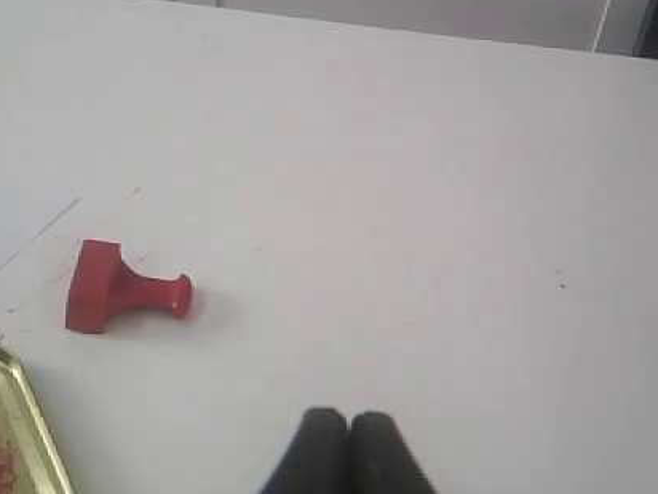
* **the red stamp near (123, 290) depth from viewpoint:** 368 millimetres
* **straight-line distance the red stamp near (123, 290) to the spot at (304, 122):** 219 millimetres
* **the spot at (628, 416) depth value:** 347 millimetres
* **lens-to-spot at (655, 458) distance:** 328 millimetres
